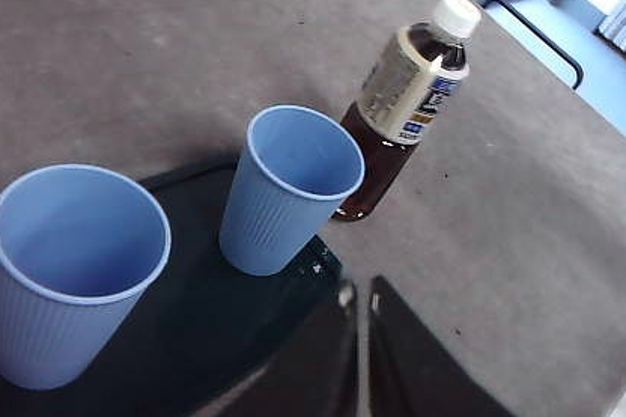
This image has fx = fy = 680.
### To center the gripper's aim on the tray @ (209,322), which vertical direction in the camera picture?
down

### gripper to the white cap: go left or go right?
right

### Is the tray still farther away than 59cm along the line the tool tip is pointing? Reply YES or NO.
NO

